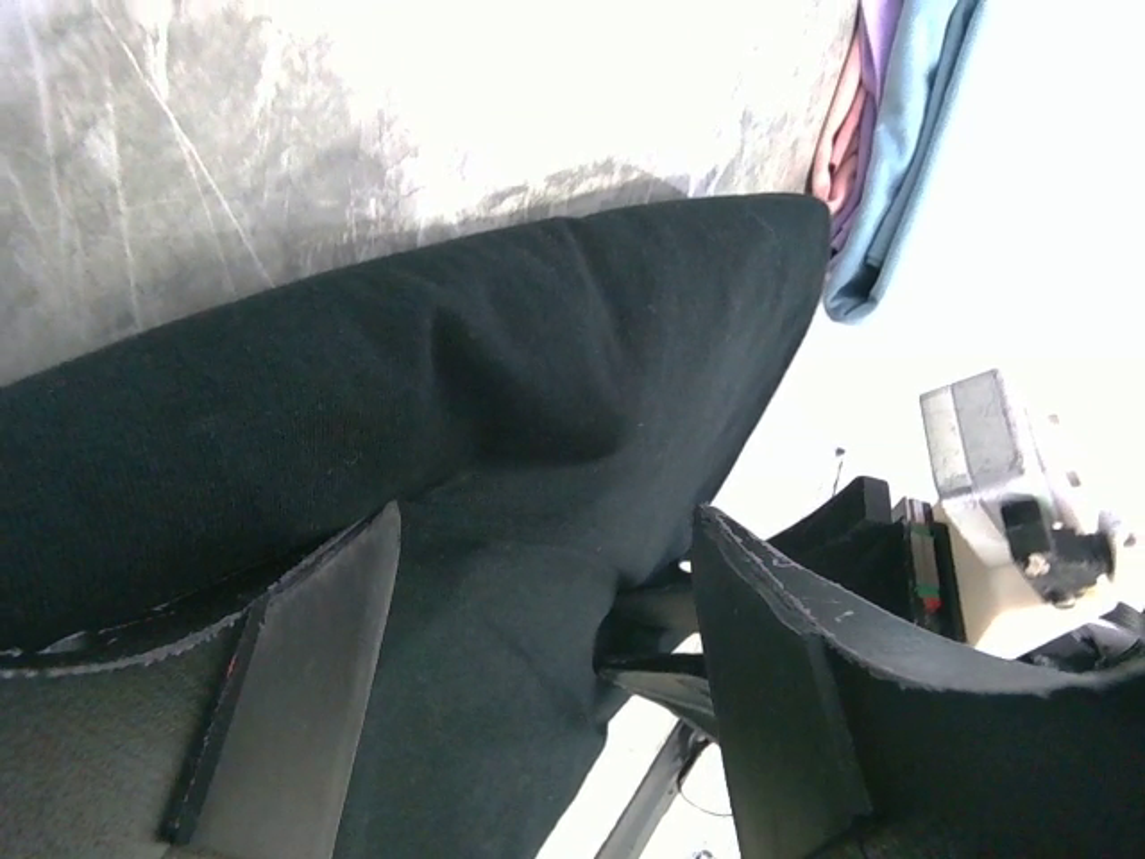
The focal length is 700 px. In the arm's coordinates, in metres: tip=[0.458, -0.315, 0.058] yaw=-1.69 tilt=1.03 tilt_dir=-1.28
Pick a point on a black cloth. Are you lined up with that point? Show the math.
Black cloth: at (448, 394)
Spot straight below the gripper: (451, 478)
Offset right in the picture ≈ -0.004 m
Offset up in the picture ≈ 0.026 m
Picture right, in the arm's axes = (cos(yaw), sin(yaw)) = (cos(-1.69), sin(-1.69)) = (-0.119, -0.993)
Picture up, in the arm's axes = (-sin(yaw), cos(yaw)) = (0.993, -0.119)
Move = offset right × picture right + offset up × picture up = -0.004 × (-0.119, -0.993) + 0.026 × (0.993, -0.119) = (0.026, 0.001) m
Target = tip + move = (0.458, -0.315) + (0.026, 0.001) = (0.484, -0.314) m
Length of the move = √(0.026² + 0.001²) = 0.026 m
Lined up (within 0.02 m)? 0.026 ≥ 0.02, so no
